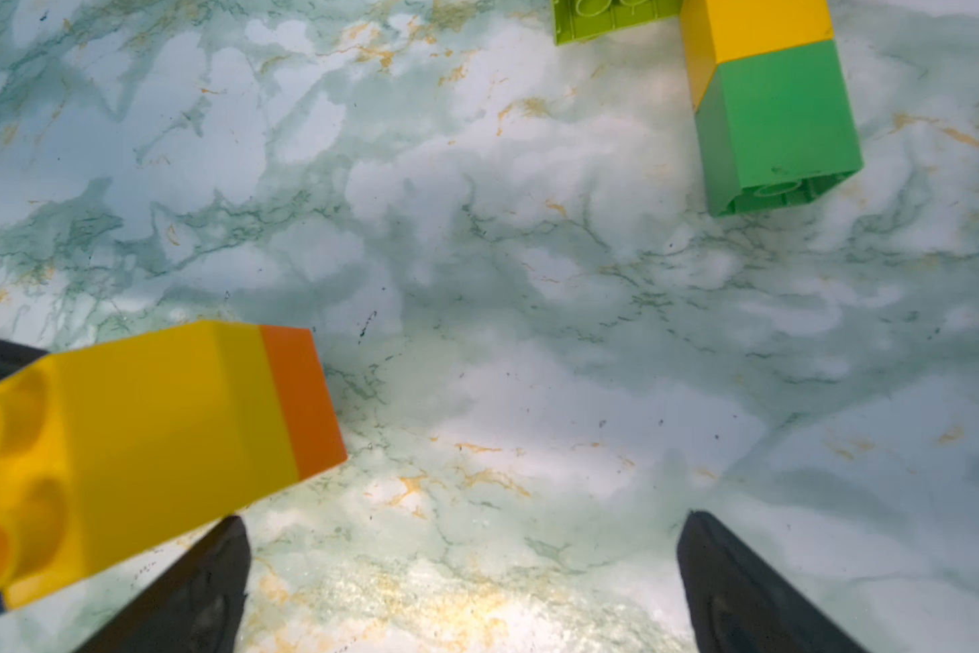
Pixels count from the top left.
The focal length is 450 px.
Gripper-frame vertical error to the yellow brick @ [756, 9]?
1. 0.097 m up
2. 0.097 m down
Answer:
1. 0.097 m up
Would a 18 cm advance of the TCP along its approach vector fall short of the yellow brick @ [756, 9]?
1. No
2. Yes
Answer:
1. No
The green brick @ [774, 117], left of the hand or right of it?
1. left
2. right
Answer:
2. right
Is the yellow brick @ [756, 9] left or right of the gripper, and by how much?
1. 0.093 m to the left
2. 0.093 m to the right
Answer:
2. 0.093 m to the right
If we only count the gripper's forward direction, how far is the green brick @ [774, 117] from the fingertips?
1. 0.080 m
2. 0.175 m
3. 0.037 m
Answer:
1. 0.080 m
